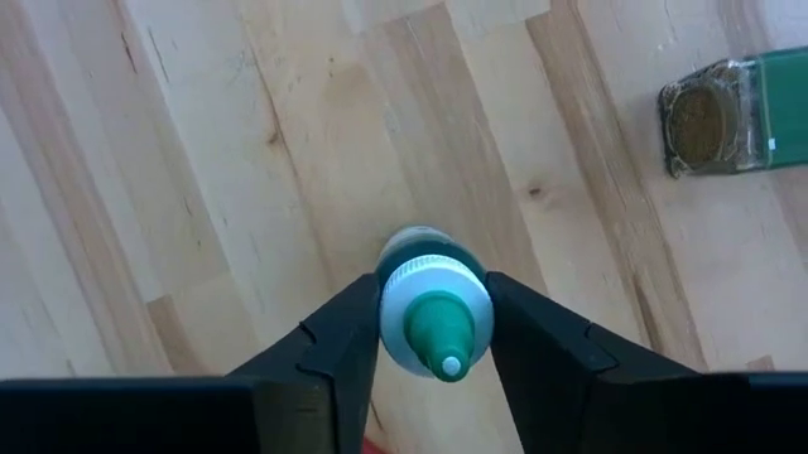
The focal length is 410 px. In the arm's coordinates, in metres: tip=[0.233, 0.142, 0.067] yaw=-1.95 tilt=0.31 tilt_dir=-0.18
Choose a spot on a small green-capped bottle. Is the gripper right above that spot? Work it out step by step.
Small green-capped bottle: pixel (433, 315)
Where the gripper would land: (440, 296)
Gap right in the image ≈ -0.003 m
Gap up in the image ≈ 0.001 m
Image right, in the arm's axes = (cos(yaw), sin(yaw)) = (cos(-1.95), sin(-1.95)) = (-0.370, -0.929)
Image up, in the arm's axes = (-sin(yaw), cos(yaw)) = (0.929, -0.370)
Move = gap right * image right + gap up * image up = -0.003 * (-0.370, -0.929) + 0.001 * (0.929, -0.370) = (0.002, 0.002) m
Goal = tip + move = (0.233, 0.142) + (0.002, 0.002) = (0.235, 0.144) m
Length of the move = sqrt(0.002^2 + 0.002^2) = 0.003 m
Lined up (within 0.02 m)? 0.003 < 0.02, so yes
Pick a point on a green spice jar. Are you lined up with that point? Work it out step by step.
Green spice jar: pixel (713, 121)
Where the gripper would land: (440, 296)
Gap right in the image ≈ 0.103 m
Gap up in the image ≈ 0.055 m
Image right, in the arm's axes = (cos(yaw), sin(yaw)) = (cos(-1.95), sin(-1.95)) = (-0.370, -0.929)
Image up, in the arm's axes = (-sin(yaw), cos(yaw)) = (0.929, -0.370)
Move = gap right * image right + gap up * image up = 0.103 * (-0.370, -0.929) + 0.055 * (0.929, -0.370) = (0.013, -0.116) m
Goal = tip + move = (0.233, 0.142) + (0.013, -0.116) = (0.246, 0.026) m
Length of the move = sqrt(0.013^2 + (-0.116)^2) = 0.117 m
Lined up (within 0.02 m)? 0.117 >= 0.02, so no
